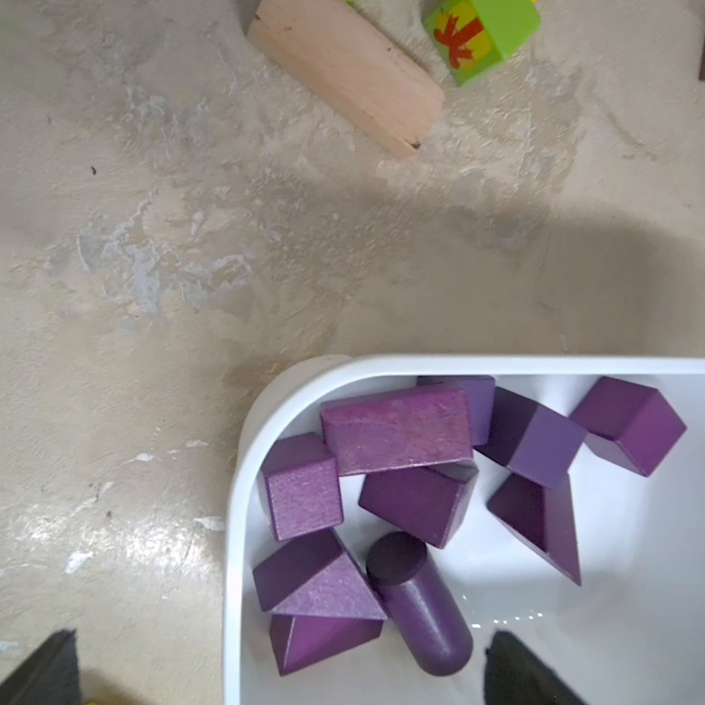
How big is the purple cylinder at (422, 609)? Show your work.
True size ≈ 6.9 cm
Edge pixels: (384, 536), (454, 672)
Size in the image = sqrt((454 - 384)^2 + (672 - 536)^2) = 153 px
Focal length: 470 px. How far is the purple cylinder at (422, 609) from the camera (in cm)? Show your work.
Depth = focal length * true size / size in the image = 470 * 6.9 / 153 = 21.2 cm
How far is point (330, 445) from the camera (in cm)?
19.9
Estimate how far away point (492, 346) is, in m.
0.225
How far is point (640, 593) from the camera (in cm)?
25.8
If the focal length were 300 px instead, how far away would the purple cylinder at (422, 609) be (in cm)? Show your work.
Depth = focal length * true size / size in the image = 300 * 6.9 / 153 = 13.5 cm
